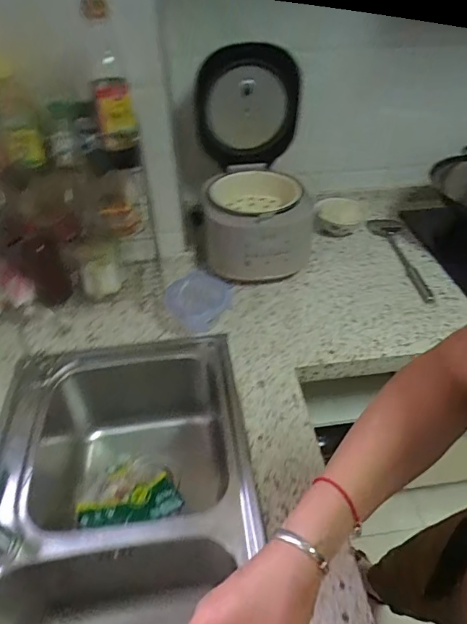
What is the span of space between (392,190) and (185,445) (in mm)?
925

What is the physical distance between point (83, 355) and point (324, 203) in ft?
2.279

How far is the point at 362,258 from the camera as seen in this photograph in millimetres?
1020

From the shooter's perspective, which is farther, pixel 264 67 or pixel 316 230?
pixel 316 230

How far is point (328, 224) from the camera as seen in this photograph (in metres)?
1.058

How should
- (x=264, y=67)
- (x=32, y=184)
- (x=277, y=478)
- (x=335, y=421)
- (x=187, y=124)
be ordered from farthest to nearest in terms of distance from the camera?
(x=335, y=421)
(x=187, y=124)
(x=264, y=67)
(x=32, y=184)
(x=277, y=478)

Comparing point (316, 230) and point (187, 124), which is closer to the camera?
point (187, 124)

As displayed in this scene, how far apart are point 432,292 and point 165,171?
635 mm

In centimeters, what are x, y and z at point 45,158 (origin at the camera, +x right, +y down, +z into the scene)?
(-31.2, -25.4, 69.1)

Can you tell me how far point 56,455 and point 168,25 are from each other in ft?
2.739

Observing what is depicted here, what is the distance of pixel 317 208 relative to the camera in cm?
104.9

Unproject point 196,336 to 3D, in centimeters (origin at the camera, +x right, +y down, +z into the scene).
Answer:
(-7.2, 4.8, 82.1)

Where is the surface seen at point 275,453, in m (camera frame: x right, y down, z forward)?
(0.064, 0.217, 0.641)

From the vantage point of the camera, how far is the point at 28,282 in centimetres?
82.3

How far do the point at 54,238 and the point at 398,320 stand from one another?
0.700m

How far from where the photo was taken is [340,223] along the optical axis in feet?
3.530

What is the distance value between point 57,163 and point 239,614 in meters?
0.681

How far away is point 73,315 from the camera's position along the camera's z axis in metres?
0.852

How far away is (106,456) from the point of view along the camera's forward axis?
0.908 metres

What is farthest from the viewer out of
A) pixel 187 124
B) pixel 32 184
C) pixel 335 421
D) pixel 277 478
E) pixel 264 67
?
pixel 335 421

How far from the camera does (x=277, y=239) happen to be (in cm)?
88.7

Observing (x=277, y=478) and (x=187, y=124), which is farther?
(x=187, y=124)

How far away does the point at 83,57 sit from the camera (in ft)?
2.042
